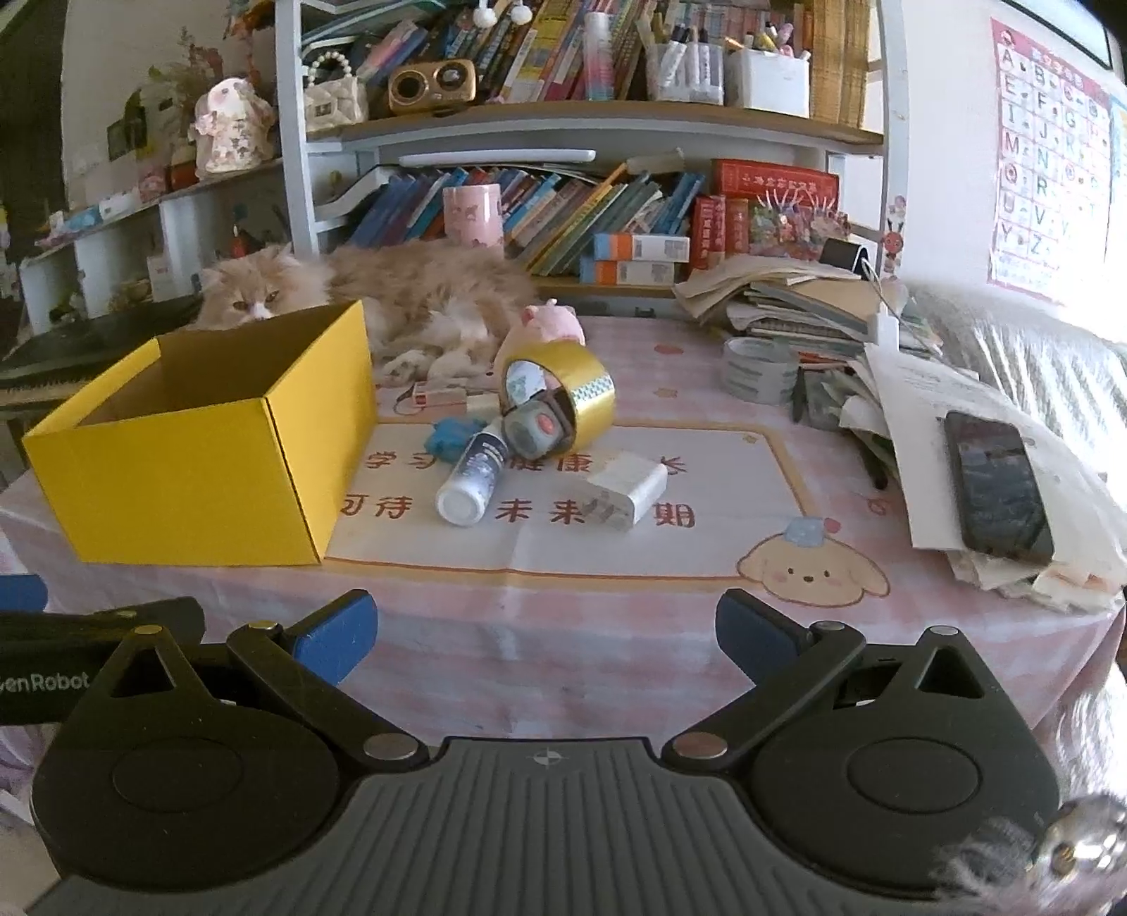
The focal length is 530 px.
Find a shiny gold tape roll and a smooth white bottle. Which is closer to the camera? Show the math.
Shiny gold tape roll: pixel (564, 395), depth ~ 38.7 cm
Smooth white bottle: pixel (472, 480), depth ~ 33.9 cm
Depths: 33.9 < 38.7
Answer: smooth white bottle
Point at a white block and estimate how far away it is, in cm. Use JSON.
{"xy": [627, 490], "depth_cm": 33.1}
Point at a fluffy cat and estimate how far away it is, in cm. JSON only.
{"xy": [423, 296], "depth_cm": 59.8}
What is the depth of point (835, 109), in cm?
57.7
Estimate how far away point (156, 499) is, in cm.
27.5
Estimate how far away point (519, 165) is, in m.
0.74
